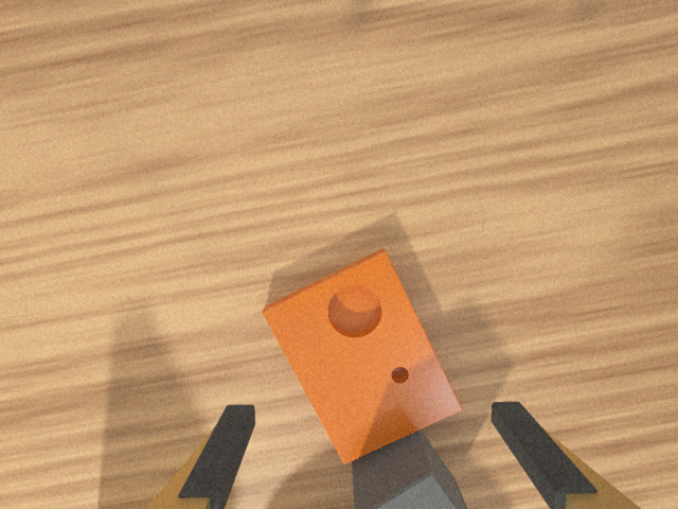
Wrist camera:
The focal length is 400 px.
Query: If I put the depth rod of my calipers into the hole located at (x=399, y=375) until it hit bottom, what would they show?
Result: 6 millimetres
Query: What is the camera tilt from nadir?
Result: 8 degrees
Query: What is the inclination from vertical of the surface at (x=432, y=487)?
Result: 89 degrees
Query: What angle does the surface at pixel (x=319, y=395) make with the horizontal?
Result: 0 degrees
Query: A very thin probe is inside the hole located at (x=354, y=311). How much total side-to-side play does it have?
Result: 26 millimetres
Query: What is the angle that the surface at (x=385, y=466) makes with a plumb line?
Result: 0 degrees
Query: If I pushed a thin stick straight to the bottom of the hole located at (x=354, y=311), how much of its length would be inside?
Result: 6 millimetres
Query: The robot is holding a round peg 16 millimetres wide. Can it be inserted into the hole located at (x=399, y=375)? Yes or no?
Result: no
